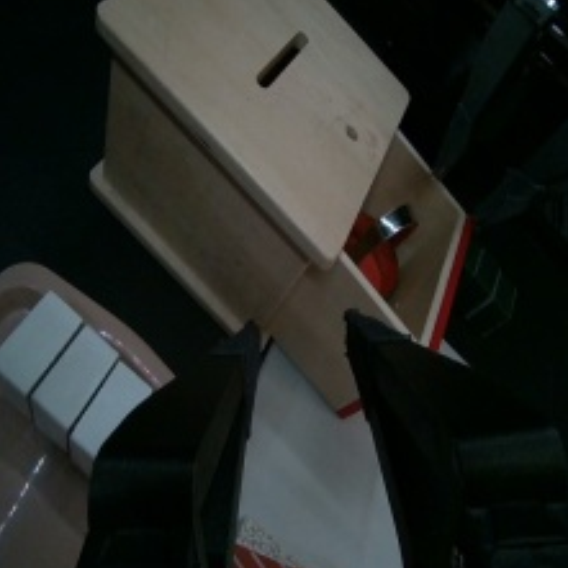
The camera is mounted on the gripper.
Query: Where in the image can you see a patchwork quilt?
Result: This image doesn't seem to have a patchwork quilt in it.
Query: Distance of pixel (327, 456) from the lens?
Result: 10.5in
